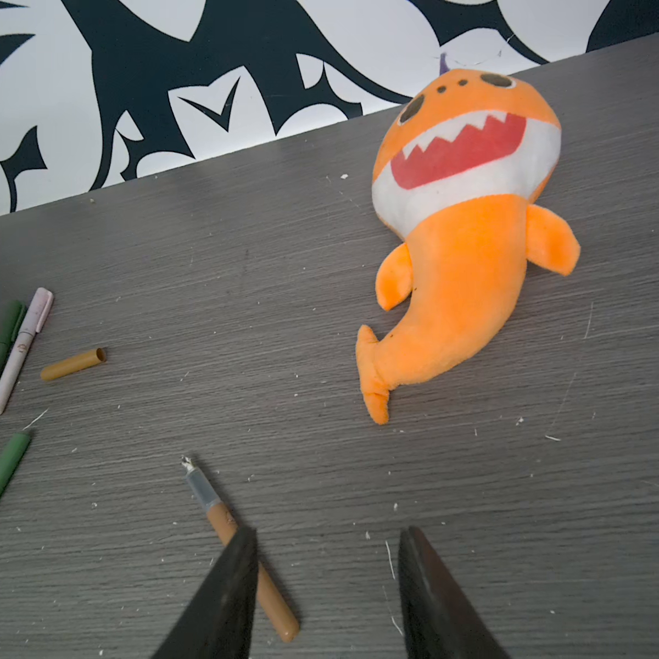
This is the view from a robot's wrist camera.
If you stood in front of the camera looking at it, would the green cap at (7, 463) be on your left?
no
To get the green cap at (7, 463) out of the picture by the longest sideways route, do I slide it left or right?
right
